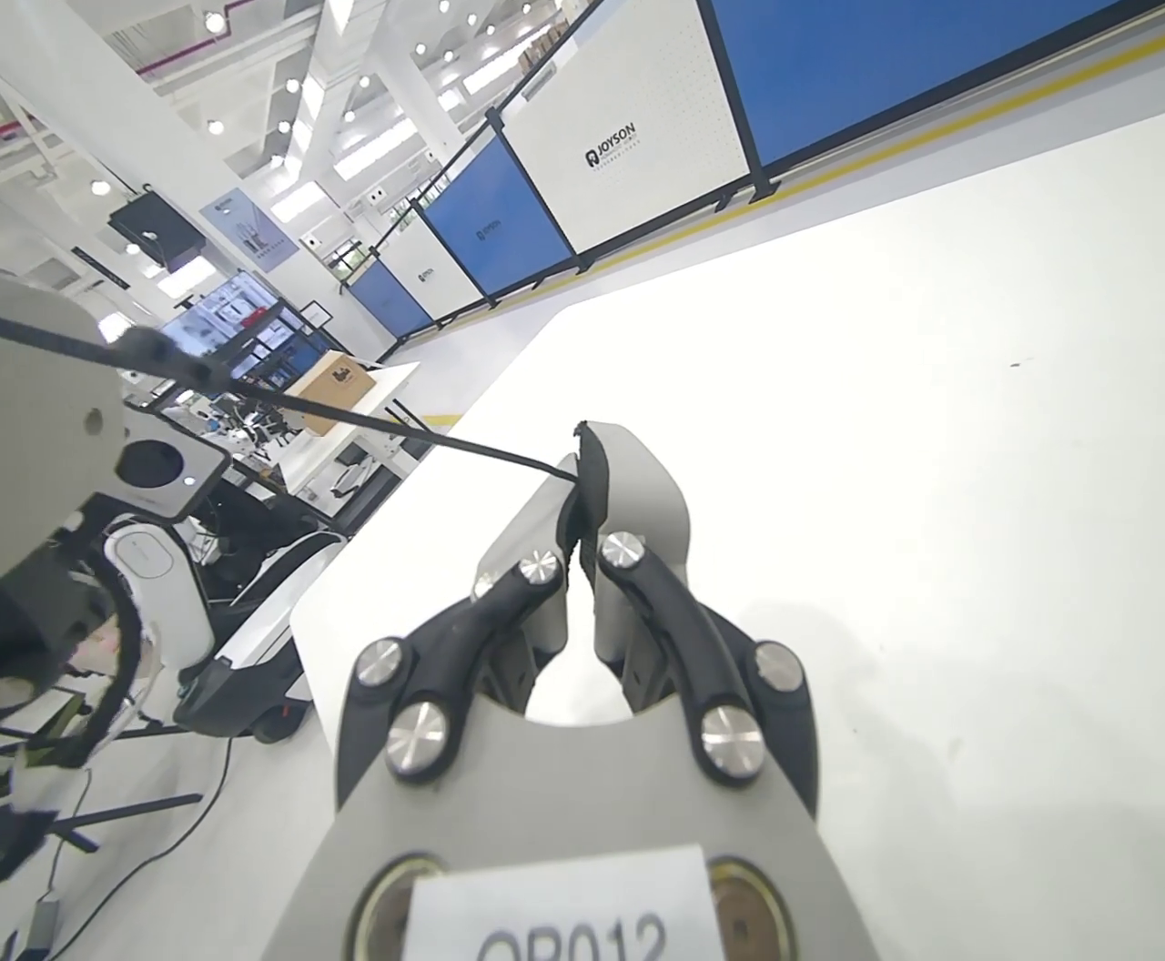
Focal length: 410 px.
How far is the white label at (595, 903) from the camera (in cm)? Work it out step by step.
True size ≈ 3.1 cm
Endpoints: (411, 903), (712, 903)
Size in pixels = 712 - 411 = 301 px
Depth = focal length * true size / size in pixels = 410 * 3.1 / 301 = 4.2 cm
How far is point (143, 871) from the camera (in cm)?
137.6
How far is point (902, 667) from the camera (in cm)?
14.9
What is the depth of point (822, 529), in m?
0.199
